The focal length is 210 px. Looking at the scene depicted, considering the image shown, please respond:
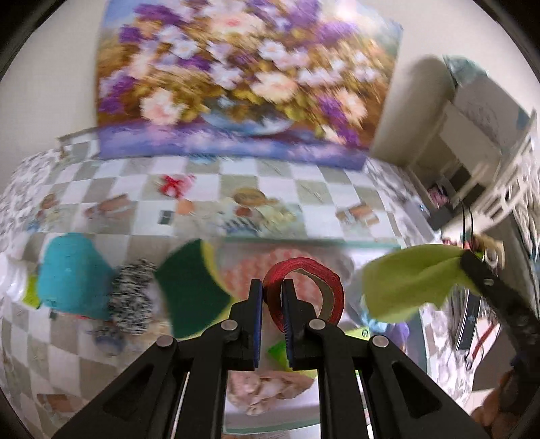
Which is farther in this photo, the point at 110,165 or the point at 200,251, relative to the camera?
the point at 110,165

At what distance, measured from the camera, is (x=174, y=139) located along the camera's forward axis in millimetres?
330

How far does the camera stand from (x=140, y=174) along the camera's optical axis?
1.025ft

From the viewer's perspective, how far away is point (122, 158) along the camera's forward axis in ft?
1.068

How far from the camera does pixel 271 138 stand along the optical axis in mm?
366

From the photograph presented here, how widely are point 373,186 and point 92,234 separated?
1.828 ft

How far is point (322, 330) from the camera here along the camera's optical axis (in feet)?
0.245

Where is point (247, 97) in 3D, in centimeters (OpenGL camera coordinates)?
(-3.8, 23.4, -30.6)

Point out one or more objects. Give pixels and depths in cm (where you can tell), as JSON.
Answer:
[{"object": "green sponge", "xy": [189, 290], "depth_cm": 18.6}, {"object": "red tape ring", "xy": [304, 290]}, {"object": "lime cloth", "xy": [405, 280]}, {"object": "checked tablecloth", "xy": [304, 192], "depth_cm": 36.1}, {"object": "striped pink cloth", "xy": [257, 269], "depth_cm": 24.0}, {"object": "tray", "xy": [304, 240], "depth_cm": 30.3}]

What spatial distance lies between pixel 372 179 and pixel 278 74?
0.315 meters

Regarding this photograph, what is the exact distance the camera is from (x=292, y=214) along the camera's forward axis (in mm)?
328

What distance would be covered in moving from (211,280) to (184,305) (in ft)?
0.125

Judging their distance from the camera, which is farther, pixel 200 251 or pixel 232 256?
pixel 232 256

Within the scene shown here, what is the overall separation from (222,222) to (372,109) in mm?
377

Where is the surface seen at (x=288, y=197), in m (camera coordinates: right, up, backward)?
(0.032, 0.059, -0.348)

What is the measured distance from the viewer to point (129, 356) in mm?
170

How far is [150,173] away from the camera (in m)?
0.318

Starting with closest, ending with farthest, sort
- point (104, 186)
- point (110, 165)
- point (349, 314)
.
point (349, 314)
point (104, 186)
point (110, 165)
